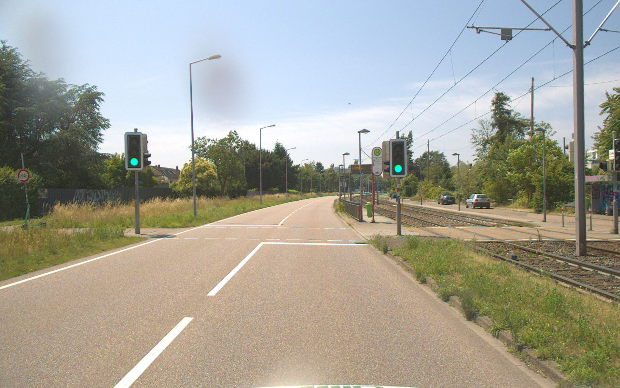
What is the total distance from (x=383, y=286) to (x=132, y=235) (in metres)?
13.3

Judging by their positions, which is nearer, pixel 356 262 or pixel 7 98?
pixel 356 262

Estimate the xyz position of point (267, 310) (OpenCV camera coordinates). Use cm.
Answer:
(-56, 145, 687)

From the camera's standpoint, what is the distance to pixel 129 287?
8.67m

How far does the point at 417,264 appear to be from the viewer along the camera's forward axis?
9738mm

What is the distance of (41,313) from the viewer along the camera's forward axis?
266 inches

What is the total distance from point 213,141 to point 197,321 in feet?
238

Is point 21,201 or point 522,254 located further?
point 21,201

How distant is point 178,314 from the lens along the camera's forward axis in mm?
6694

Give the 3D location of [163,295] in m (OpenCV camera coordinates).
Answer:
(-2.17, 1.44, 7.84)

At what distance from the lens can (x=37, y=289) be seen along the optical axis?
8.40 m

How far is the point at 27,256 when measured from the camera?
11621 mm

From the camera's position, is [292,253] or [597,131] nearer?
[292,253]

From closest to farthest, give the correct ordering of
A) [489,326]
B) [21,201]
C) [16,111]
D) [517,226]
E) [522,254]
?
[489,326], [522,254], [517,226], [21,201], [16,111]

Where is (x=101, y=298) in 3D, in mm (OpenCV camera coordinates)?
(-3004, 1429, 7594)

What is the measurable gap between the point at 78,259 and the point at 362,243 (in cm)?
833

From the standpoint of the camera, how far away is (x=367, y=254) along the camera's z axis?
44.4 ft

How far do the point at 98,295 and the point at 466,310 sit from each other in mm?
5313

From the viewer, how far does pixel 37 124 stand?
3870cm

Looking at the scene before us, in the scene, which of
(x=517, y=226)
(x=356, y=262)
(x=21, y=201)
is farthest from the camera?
(x=21, y=201)

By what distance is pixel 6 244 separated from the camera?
12.3 meters

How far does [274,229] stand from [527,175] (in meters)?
31.1

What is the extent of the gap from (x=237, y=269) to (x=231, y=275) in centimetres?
70
